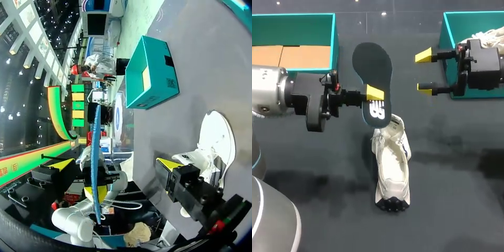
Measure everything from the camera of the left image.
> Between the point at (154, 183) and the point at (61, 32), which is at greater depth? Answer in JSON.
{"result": "point at (61, 32)"}
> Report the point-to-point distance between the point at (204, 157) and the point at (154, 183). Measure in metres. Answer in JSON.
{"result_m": 0.49}
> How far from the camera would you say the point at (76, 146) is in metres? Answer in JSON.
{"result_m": 7.78}
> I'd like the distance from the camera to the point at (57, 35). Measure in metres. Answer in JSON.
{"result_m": 4.90}
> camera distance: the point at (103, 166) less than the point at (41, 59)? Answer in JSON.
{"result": true}
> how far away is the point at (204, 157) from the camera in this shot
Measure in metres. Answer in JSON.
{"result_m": 0.19}
